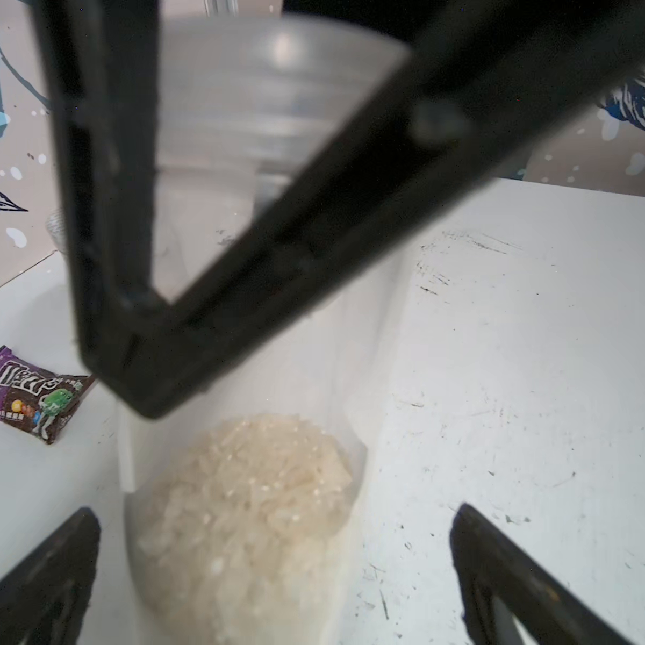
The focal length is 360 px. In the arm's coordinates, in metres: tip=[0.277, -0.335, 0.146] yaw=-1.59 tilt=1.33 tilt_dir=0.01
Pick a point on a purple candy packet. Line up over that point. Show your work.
Purple candy packet: pixel (31, 397)
Where the gripper would land: (271, 520)
Offset right in the image ≈ -0.202 m
Offset up in the image ≈ 0.136 m
Image right, in the arm's axes = (cos(yaw), sin(yaw)) = (cos(-1.59), sin(-1.59)) = (-0.019, -1.000)
Image up, in the arm's axes = (-sin(yaw), cos(yaw)) = (1.000, -0.019)
Move = offset right × image right + offset up × image up = -0.202 × (-0.019, -1.000) + 0.136 × (1.000, -0.019) = (0.140, 0.199) m
Goal = tip + move = (0.277, -0.335) + (0.140, 0.199) = (0.417, -0.136) m
Distance to move = √(0.140² + 0.199²) = 0.243 m
Lined up before the move (within 0.02 m)? 0.243 ≥ 0.02, so no
